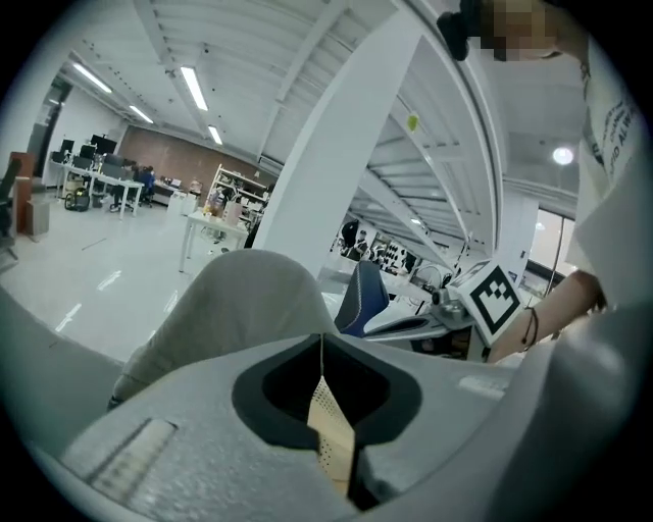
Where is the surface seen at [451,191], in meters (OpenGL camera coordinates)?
(2.451, 1.291, -2.300)

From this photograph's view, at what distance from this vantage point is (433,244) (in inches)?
41.11

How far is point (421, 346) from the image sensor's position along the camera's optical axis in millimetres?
133

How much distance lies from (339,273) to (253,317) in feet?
1.507

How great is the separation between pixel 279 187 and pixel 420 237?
3.071ft

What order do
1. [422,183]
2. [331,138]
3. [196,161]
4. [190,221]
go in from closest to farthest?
1. [331,138]
2. [422,183]
3. [190,221]
4. [196,161]

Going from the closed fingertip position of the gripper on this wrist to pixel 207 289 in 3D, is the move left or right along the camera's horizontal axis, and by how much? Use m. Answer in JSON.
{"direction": "left", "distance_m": 0.226}

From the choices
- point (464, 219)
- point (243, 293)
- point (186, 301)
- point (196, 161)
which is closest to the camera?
point (186, 301)

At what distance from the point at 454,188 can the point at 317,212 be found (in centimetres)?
316.9

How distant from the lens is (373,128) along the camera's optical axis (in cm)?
43.7

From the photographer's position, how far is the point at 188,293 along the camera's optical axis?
8.64 inches

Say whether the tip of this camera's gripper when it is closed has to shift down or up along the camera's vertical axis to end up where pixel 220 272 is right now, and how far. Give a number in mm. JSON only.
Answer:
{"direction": "up", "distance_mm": 25}

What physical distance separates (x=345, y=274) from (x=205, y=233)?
12.933ft

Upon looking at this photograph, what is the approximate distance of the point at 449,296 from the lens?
0.157 m

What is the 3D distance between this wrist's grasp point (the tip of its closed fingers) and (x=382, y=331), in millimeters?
100

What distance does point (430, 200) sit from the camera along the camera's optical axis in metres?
1.215

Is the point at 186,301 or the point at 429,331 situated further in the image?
the point at 186,301

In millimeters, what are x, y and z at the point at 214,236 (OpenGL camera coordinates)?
(-2596, 539, -3228)

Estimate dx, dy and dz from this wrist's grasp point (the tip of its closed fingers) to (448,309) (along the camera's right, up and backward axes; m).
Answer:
(0.131, -0.003, -0.029)

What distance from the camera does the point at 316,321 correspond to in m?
0.376

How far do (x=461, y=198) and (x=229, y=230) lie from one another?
4.039m

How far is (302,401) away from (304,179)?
0.457m

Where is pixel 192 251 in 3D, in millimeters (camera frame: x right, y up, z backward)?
(-2414, 132, -2339)

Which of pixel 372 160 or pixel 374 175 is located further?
pixel 374 175

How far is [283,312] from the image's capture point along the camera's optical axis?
1.195 ft

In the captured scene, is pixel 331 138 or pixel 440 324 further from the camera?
pixel 331 138

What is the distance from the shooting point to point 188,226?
1539mm
